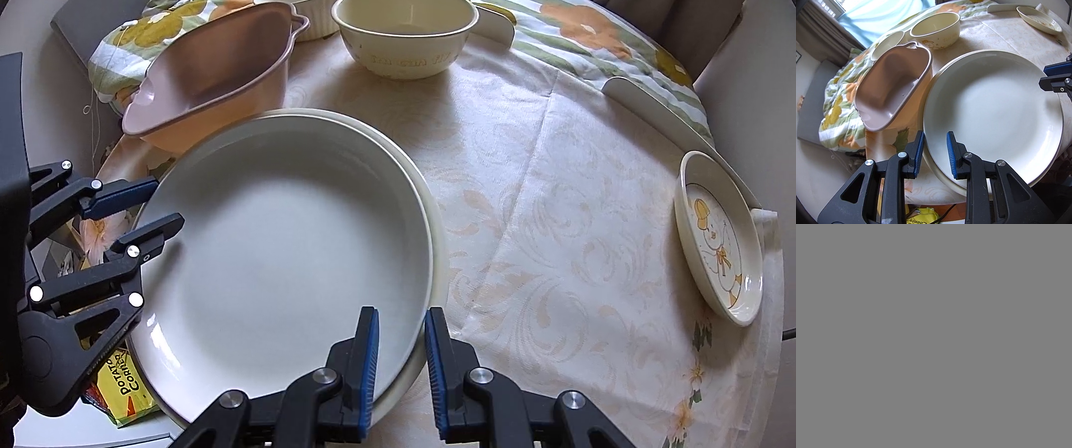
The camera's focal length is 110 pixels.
From where the picture was taken, the dusty-pink oval plastic basin at <893, 89> is about 22 cm away.
The large white round ceramic plate at <993, 111> is at a depth of 12 cm.
Pixel <973, 111> is at a depth of 13 cm.
Between pixel <873, 153> and pixel <962, 154>, the one that lies farther from the camera is pixel <873, 153>.
